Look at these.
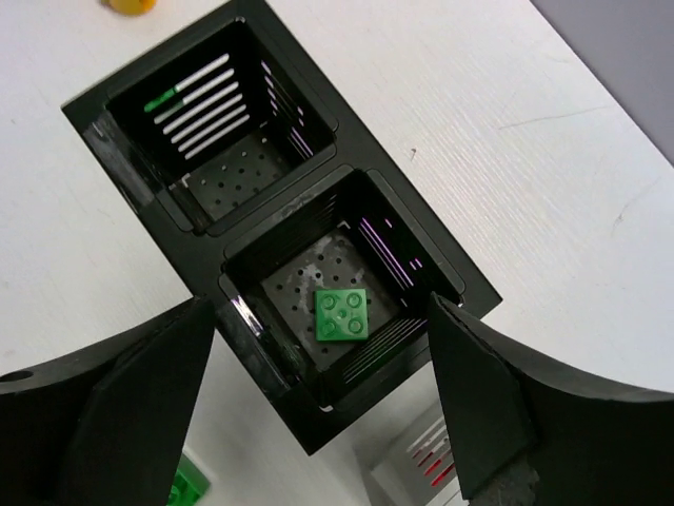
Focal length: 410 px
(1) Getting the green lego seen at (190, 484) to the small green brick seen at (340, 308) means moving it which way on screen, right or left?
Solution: Right
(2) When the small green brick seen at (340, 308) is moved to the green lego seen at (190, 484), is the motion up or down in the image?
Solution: Down
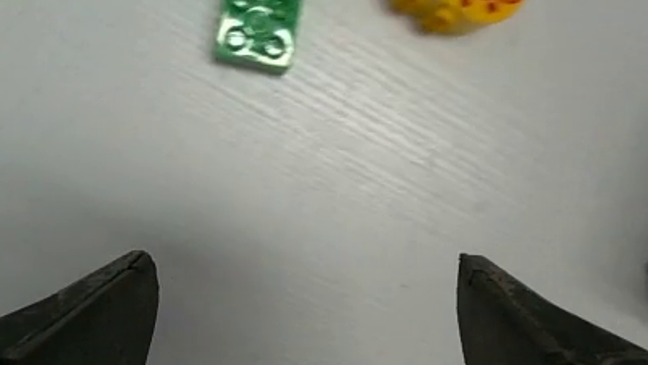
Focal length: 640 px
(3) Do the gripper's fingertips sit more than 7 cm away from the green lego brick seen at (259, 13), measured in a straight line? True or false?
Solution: True
